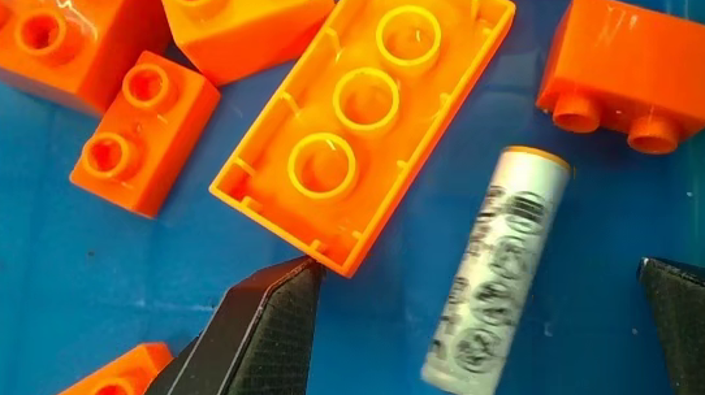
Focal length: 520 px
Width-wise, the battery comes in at 1.3 cm.
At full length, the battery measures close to 4.6 cm.
